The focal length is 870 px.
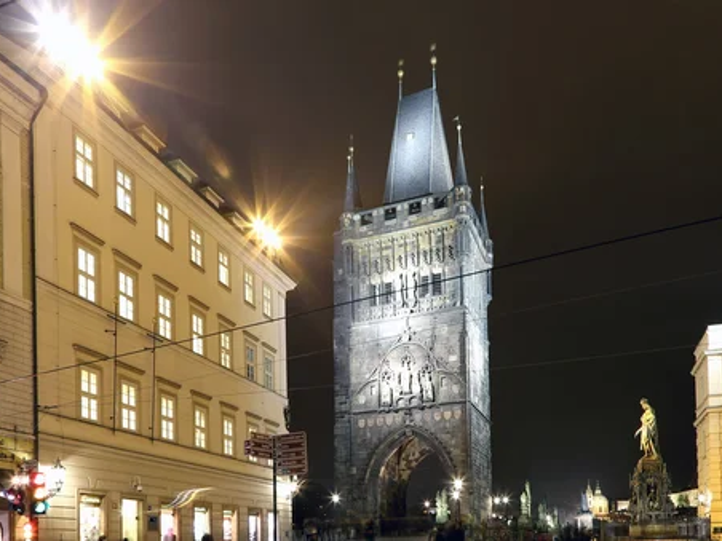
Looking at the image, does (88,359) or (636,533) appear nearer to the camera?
(88,359)

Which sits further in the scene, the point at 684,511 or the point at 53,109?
the point at 684,511

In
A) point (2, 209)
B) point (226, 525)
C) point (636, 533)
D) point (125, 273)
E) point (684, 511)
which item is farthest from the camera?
point (684, 511)

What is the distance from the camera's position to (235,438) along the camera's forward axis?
108ft

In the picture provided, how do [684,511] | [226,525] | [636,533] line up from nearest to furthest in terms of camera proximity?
1. [226,525]
2. [636,533]
3. [684,511]

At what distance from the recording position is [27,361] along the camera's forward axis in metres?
21.0

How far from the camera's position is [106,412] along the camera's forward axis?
952 inches

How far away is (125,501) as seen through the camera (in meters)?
24.7

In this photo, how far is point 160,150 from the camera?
31.4 m

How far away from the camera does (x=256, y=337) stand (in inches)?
1412

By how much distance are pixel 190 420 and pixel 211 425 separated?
5.82ft

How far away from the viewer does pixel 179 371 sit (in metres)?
28.9

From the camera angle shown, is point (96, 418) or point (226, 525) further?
point (226, 525)

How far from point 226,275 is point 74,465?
12670 millimetres

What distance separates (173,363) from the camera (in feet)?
93.3

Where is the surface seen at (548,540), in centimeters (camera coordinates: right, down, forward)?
(1117, 1607, 5188)

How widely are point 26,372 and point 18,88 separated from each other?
271 inches

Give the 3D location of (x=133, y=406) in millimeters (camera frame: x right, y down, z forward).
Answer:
(-6674, 3982, 25795)

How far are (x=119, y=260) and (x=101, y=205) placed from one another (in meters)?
1.79

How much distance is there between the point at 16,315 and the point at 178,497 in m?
8.65

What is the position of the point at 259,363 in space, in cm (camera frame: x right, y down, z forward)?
(-416, 380, 3597)

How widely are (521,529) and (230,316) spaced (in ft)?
174

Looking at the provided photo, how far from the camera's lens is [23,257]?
21.2m
